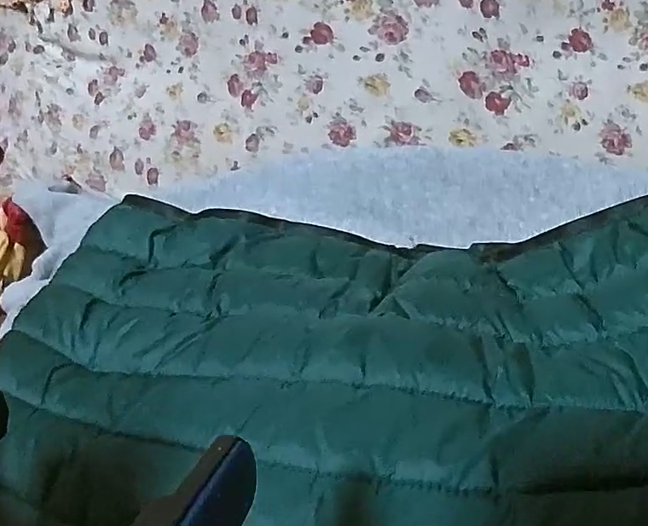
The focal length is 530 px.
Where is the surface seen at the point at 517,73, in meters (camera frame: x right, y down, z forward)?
(0.170, -0.179, 0.441)

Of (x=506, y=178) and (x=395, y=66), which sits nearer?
(x=506, y=178)

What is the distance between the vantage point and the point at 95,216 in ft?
1.839

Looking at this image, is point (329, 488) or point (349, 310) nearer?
point (329, 488)

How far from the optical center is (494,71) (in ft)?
1.463

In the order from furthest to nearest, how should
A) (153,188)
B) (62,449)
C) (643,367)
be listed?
1. (153,188)
2. (62,449)
3. (643,367)

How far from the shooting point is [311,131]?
0.514 metres

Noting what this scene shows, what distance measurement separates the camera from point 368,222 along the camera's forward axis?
1.478 ft

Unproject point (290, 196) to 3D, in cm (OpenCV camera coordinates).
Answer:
(-3.2, -6.1, 48.6)

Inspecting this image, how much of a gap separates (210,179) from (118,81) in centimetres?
24.3

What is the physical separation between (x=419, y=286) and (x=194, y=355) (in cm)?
11.6

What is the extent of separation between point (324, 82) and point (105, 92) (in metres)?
0.333

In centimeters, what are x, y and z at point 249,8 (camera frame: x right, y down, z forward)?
(-9.6, -27.9, 53.4)

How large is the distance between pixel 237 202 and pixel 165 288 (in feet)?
0.728

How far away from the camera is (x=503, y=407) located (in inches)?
7.27

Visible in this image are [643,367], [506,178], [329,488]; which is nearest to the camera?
[329,488]

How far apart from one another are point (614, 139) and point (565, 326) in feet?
0.896

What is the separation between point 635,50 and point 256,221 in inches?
15.04

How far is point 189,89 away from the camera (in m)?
0.583

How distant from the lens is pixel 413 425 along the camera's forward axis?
0.177m

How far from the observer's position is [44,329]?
28.5 cm

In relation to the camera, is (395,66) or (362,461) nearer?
(362,461)

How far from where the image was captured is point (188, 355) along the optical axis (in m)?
0.238
